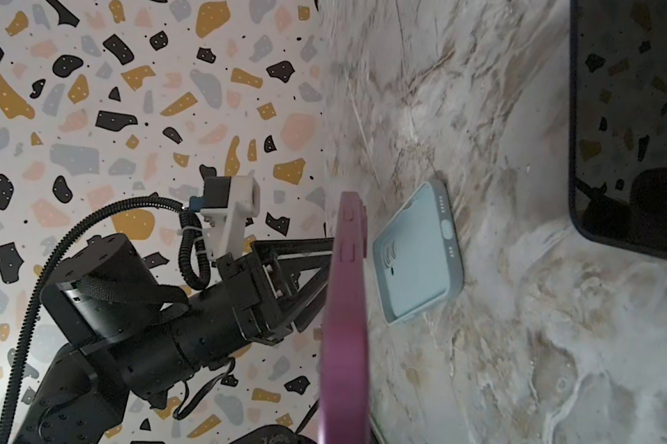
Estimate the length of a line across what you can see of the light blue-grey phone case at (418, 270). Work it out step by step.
True size: about 7.9 cm
Edges: (405, 203), (426, 308)
Size in the image = sqrt((426 - 405)^2 + (308 - 203)^2) = 107 px
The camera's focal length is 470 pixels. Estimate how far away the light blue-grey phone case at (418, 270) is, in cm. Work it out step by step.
Distance = focal length * true size / size in the image = 470 * 7.9 / 107 = 34.7 cm
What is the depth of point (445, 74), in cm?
29.9
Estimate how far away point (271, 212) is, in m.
0.778
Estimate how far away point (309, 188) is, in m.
0.784
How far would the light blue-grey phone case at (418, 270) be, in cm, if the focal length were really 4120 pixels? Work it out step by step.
Distance = focal length * true size / size in the image = 4120 * 7.9 / 107 = 304.2 cm
